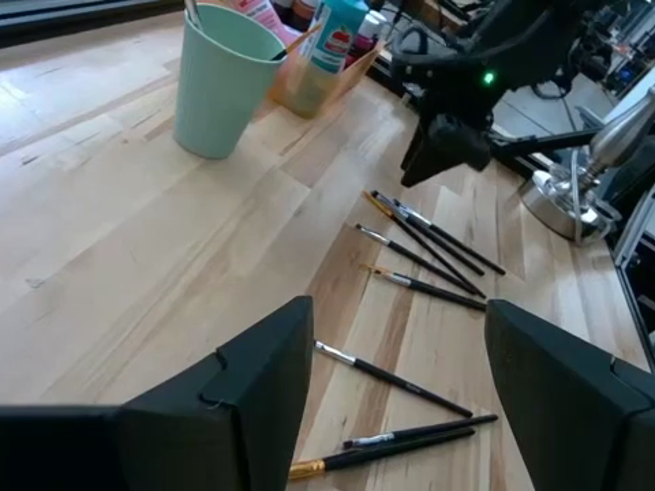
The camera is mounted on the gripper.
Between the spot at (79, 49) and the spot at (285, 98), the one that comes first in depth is the spot at (79, 49).
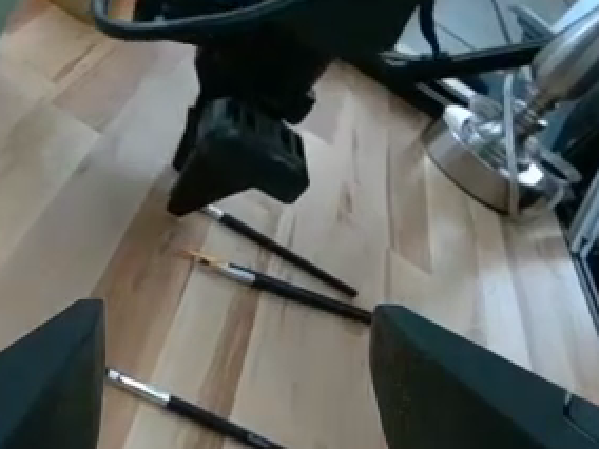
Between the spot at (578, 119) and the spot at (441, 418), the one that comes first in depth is the spot at (441, 418).
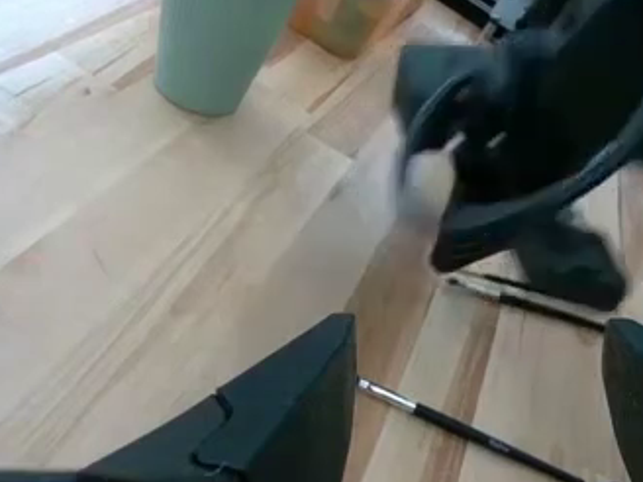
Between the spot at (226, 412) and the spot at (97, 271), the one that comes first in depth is the spot at (226, 412).
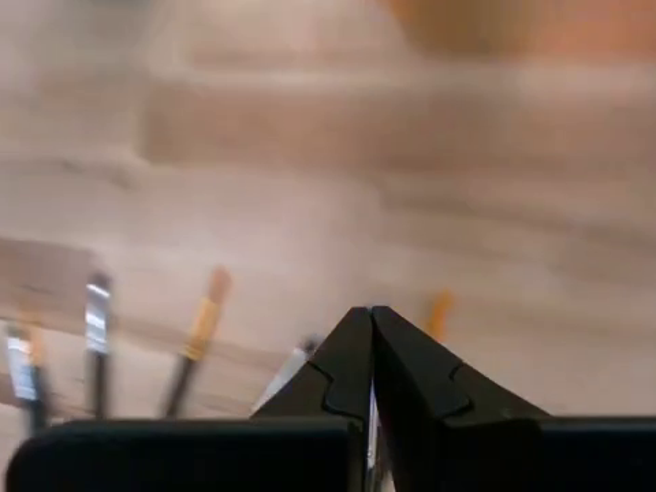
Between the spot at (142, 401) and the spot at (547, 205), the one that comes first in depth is the spot at (547, 205).
